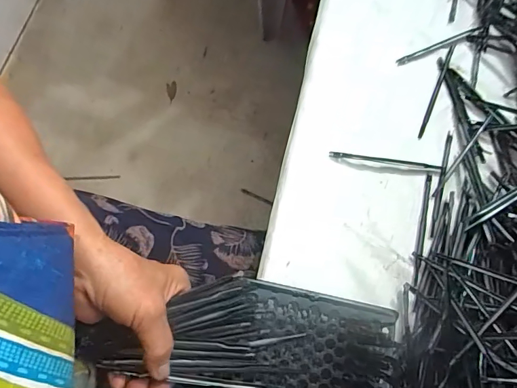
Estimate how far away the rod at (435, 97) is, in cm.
52.3
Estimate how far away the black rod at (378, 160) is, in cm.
48.6
